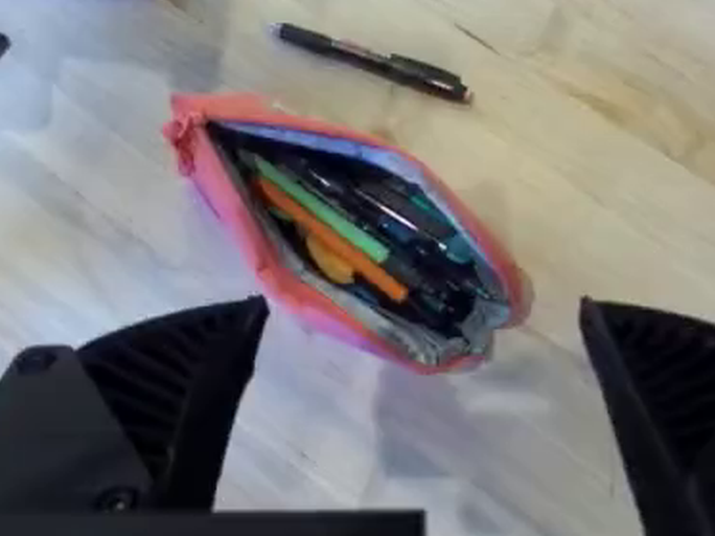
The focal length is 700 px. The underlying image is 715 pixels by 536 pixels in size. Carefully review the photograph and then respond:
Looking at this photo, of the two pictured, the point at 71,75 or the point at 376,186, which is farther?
the point at 71,75

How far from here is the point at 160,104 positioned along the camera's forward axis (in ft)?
1.553

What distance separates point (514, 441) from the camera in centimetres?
41.0

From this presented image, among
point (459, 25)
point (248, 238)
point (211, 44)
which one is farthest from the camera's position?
point (211, 44)

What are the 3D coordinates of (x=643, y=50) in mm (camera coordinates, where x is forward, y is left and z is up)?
(414, -175, 134)

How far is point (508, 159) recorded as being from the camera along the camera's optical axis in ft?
1.392

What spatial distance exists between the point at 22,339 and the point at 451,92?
1.051ft

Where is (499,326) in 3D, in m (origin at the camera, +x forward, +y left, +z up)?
(0.406, -0.083, -0.034)

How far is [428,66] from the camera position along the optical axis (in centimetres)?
43.3

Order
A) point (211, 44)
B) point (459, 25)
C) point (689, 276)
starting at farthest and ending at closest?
point (211, 44), point (459, 25), point (689, 276)

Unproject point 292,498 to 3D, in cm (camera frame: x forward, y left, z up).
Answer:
(43.4, 3.9, -14.0)

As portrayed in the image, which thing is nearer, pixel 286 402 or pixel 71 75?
pixel 286 402

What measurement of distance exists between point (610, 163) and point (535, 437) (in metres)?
0.170

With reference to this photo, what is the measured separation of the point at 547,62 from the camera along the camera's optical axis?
16.72 inches

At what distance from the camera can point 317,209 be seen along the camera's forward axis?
1.328 ft

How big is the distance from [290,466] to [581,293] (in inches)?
8.07

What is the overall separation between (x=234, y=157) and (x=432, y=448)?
20.7 cm

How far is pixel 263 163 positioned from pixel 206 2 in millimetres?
138

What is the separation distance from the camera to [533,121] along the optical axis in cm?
42.3

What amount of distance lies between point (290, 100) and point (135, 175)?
114 mm

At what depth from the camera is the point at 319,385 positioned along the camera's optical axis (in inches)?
17.18

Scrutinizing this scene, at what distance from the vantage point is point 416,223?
0.401m

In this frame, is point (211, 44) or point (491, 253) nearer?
point (491, 253)
